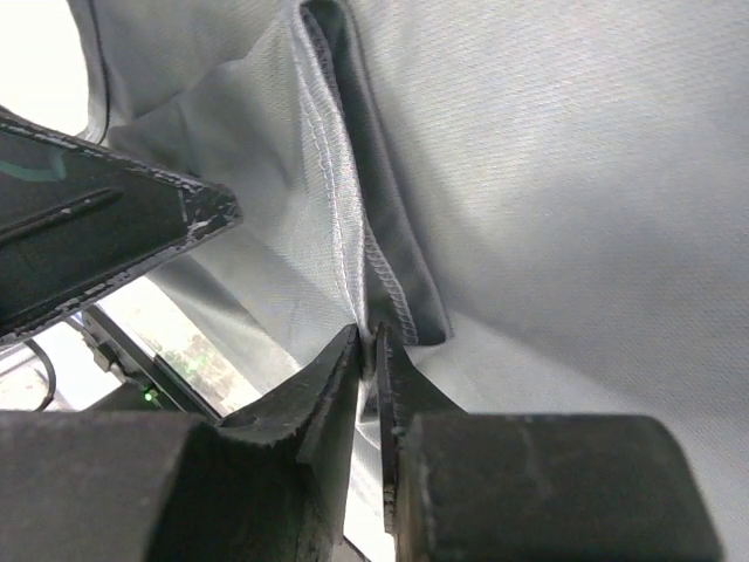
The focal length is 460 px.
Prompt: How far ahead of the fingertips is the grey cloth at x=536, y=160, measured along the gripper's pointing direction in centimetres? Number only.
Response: 2.1

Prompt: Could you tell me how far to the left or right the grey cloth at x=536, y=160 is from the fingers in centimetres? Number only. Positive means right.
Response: 4.6

